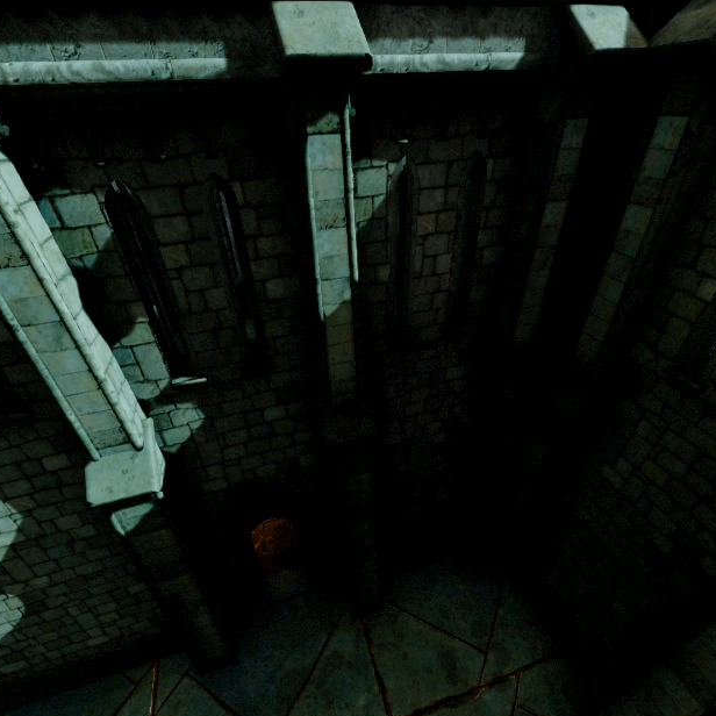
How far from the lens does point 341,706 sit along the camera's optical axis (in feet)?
22.9

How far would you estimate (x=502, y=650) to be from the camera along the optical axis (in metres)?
7.61

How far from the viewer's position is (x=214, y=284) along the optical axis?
15.3ft

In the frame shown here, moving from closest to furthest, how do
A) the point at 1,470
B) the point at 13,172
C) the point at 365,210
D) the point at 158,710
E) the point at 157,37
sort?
the point at 157,37 → the point at 13,172 → the point at 365,210 → the point at 1,470 → the point at 158,710

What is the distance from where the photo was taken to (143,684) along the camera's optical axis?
24.1 ft

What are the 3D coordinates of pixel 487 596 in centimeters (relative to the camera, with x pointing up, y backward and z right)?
(-544, -844, 295)

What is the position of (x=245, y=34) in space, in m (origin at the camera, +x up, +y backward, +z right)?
(2.92, -3.38, -1.02)

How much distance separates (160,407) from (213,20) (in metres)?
4.52

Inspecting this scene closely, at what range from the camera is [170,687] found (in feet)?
23.9

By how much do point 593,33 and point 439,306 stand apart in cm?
341

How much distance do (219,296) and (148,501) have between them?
309 centimetres

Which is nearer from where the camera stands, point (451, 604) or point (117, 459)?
point (117, 459)

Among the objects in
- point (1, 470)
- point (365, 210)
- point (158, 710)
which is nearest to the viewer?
point (365, 210)

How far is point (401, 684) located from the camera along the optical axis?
7211 mm

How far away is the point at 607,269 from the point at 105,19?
20.2 ft

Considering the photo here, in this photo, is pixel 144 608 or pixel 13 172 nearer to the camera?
pixel 13 172

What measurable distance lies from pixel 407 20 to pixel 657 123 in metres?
3.04

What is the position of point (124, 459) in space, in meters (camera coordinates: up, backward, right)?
(-1.38, -5.02, -3.17)

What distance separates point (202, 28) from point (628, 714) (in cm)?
1010

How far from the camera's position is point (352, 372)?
549 cm

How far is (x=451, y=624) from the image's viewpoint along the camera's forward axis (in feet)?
26.3

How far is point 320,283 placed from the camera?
180 inches

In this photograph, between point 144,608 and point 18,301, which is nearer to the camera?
point 18,301
